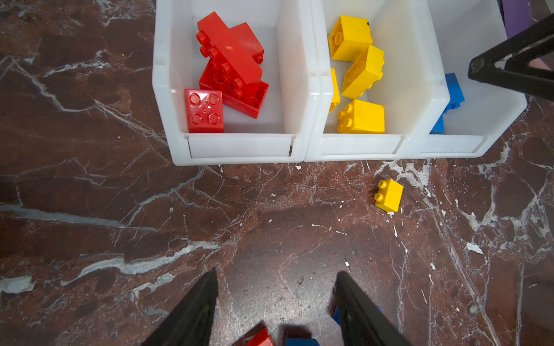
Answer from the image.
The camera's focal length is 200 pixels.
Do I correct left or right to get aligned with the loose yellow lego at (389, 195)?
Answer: The side of the gripper that the loose yellow lego at (389, 195) is on is the right.
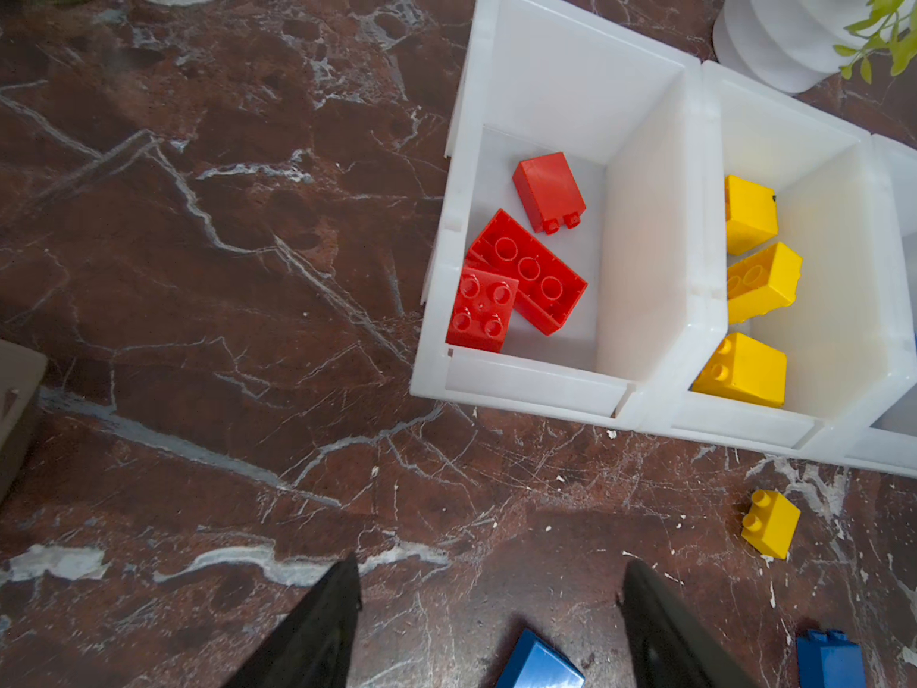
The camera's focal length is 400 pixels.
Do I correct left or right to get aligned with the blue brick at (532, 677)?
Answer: The side of the gripper that the blue brick at (532, 677) is on is the right.
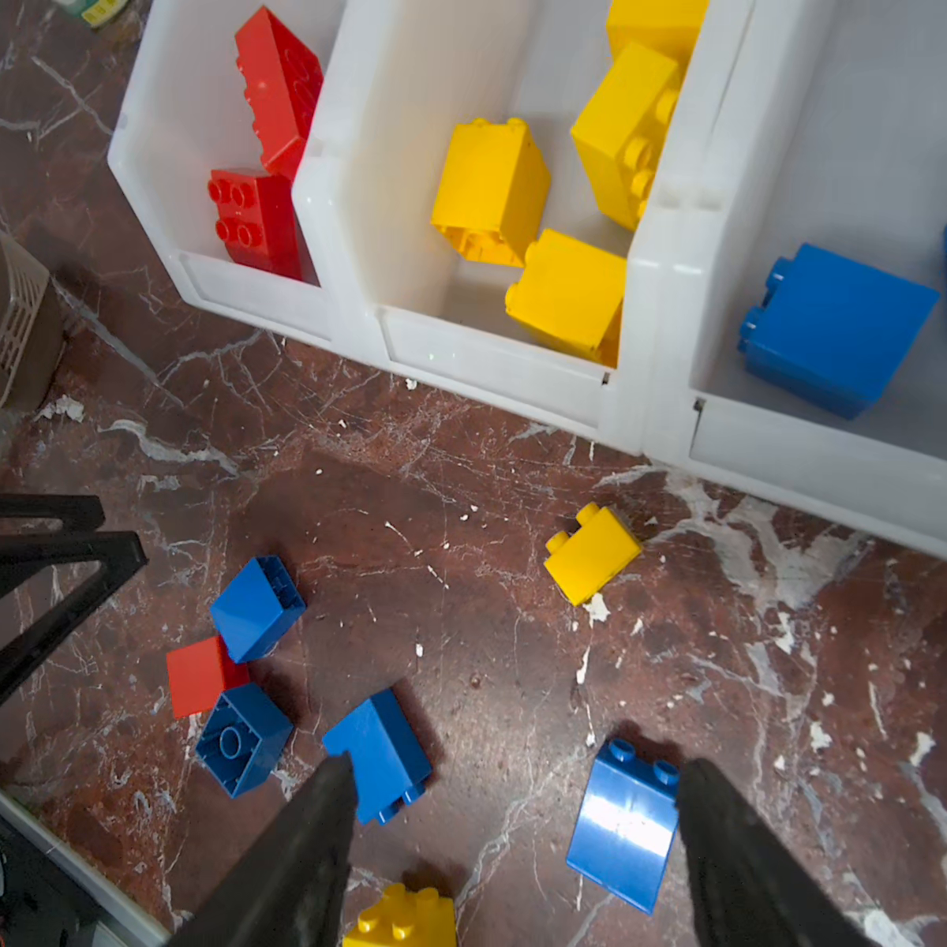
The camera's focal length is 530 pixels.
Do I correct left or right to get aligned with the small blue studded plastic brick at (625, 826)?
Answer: The side of the gripper that the small blue studded plastic brick at (625, 826) is on is the right.
